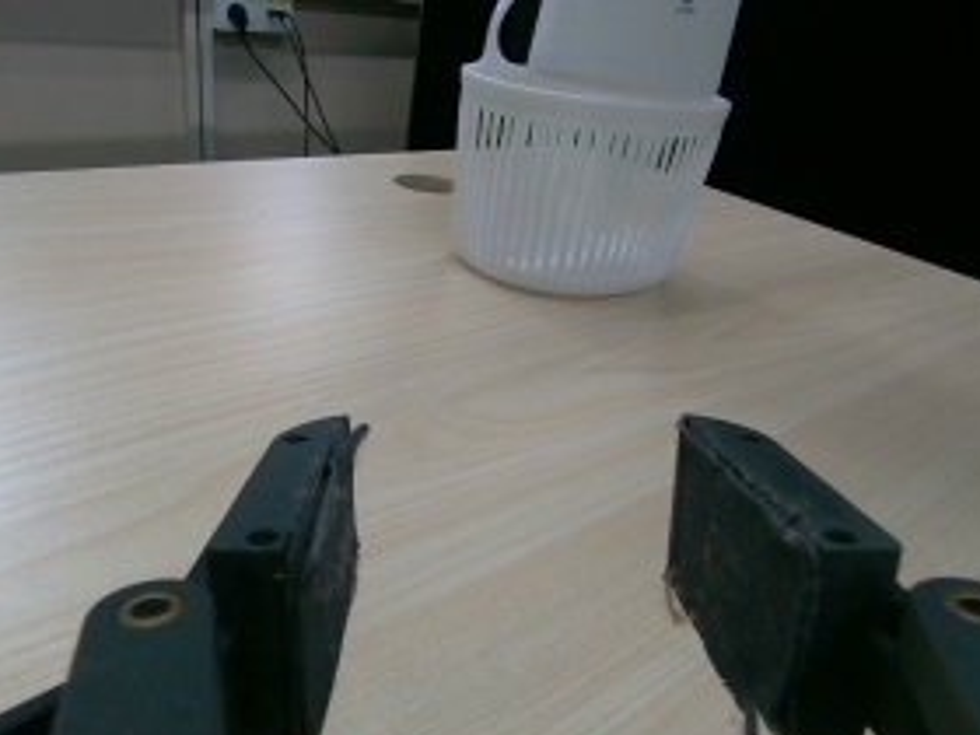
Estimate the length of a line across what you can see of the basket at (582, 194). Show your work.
Physical size ~ 12.9 cm
Opposite edges: (458, 121), (691, 226)
Size in pixels = sqrt((691 - 458)**2 + (226 - 121)**2) = 256 px
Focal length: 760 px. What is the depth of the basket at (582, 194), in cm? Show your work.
Distance from the camera = focal length * physical size / size in pixels = 760 * 12.9 / 256 = 38.3 cm
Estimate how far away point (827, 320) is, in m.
0.41
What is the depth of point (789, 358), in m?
0.36
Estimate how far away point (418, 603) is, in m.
0.20
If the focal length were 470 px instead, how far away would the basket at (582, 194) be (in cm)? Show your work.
Distance from the camera = focal length * physical size / size in pixels = 470 * 12.9 / 256 = 23.7 cm
